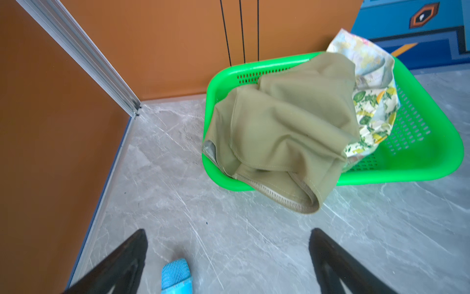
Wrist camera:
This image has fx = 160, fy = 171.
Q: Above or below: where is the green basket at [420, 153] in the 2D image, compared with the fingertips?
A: In the 2D image, the green basket at [420, 153] is above the fingertips.
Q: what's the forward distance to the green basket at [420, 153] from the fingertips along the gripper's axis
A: The green basket at [420, 153] is 0.167 metres ahead.
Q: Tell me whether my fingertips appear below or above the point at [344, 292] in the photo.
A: In the photo, the fingertips are above the point at [344, 292].
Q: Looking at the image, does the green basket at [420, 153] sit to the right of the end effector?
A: yes
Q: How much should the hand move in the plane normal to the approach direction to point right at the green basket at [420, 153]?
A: You'd move 0.306 metres right and 0.044 metres down.
